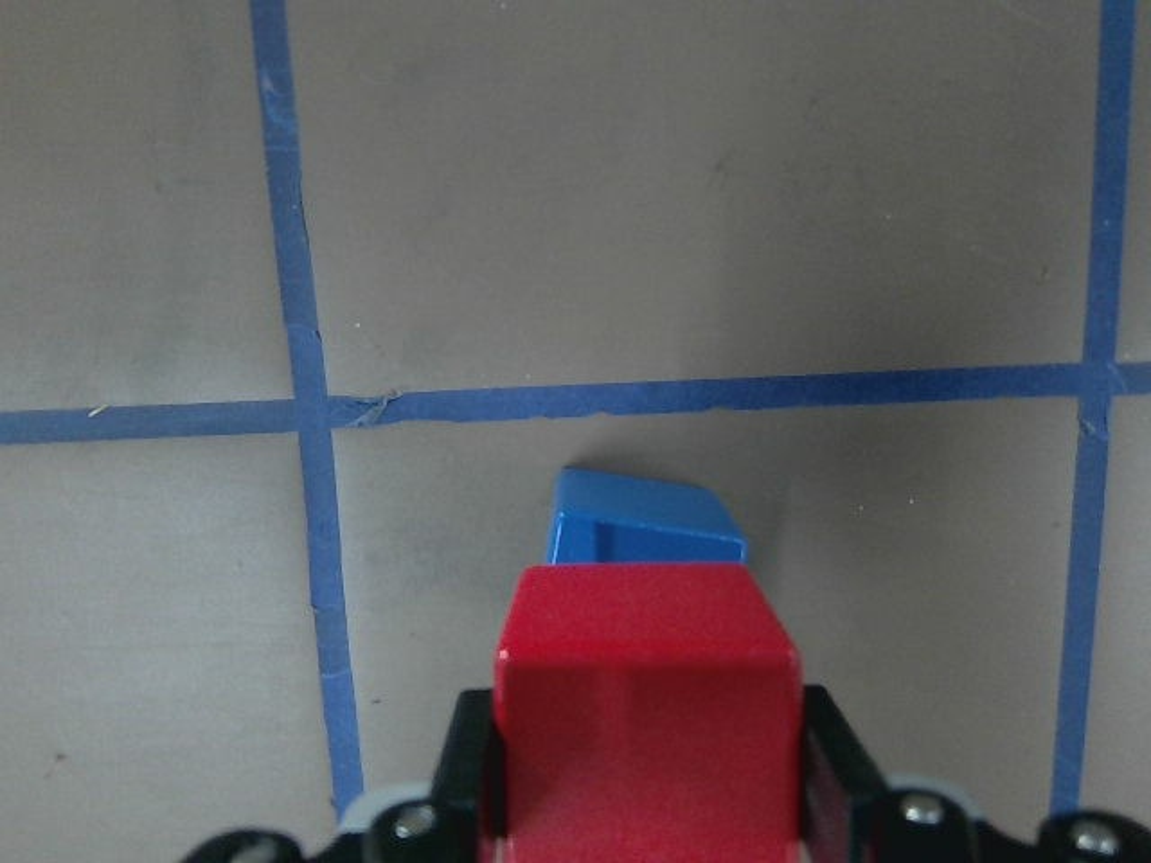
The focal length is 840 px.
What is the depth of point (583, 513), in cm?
21.1
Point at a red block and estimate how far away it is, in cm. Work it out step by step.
Location: (650, 684)
Opposite edges: (495, 712), (801, 712)
Size in the image = 801 - 495 = 306 px
Actual size ≈ 4.9 cm
Distance from the camera = focal length * actual size / size in the image = 840 * 4.9 / 306 = 13.5 cm
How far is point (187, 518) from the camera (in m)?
0.26
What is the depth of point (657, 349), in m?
0.25
